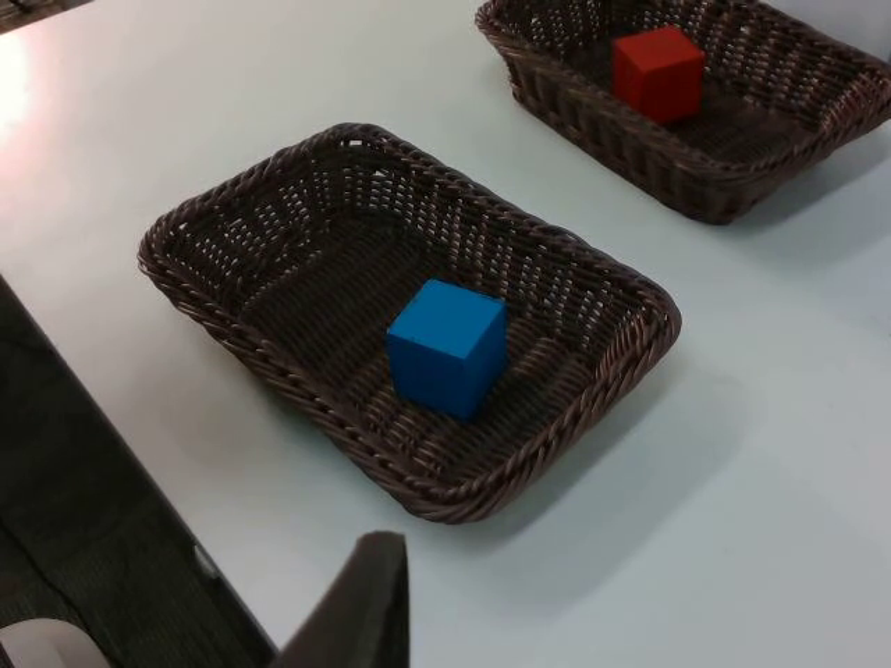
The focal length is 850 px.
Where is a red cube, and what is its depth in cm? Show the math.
Position in the image: (657, 63)
Edges: (614, 75), (702, 75)
Size in pixels = 702 - 614 = 88 px
Real size ≈ 6.3 cm
Depth = focal length * real size / size in pixels = 850 * 6.3 / 88 = 60.9 cm
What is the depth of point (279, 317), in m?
0.537
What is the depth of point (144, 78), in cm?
76.0
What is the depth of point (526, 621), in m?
0.407
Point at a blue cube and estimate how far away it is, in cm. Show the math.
Position in the image: (447, 341)
Edges: (425, 406), (469, 290)
Size in pixels = sqrt((469 - 425)^2 + (406 - 290)^2) = 124 px
Real size ≈ 7.0 cm
Depth = focal length * real size / size in pixels = 850 * 7.0 / 124 = 48.0 cm
